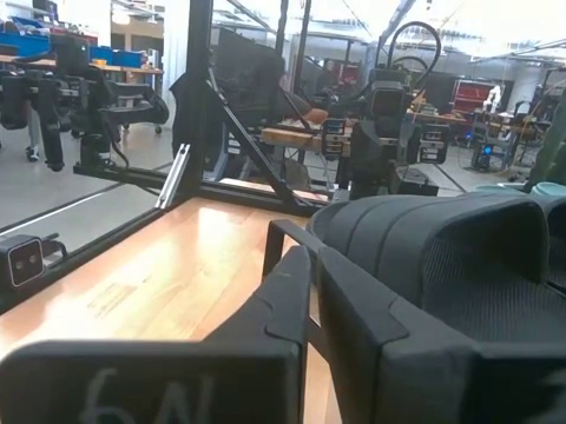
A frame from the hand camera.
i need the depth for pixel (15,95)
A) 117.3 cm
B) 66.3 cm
B) 66.3 cm
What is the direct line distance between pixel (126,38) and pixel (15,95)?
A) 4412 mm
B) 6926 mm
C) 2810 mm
A) 4412 mm
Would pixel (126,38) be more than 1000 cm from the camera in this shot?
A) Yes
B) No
B) No
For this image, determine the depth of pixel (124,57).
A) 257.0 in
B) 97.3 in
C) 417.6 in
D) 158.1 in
D) 158.1 in
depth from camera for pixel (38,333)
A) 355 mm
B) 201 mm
A) 355 mm
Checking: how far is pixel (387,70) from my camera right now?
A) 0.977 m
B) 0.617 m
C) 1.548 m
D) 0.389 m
B) 0.617 m
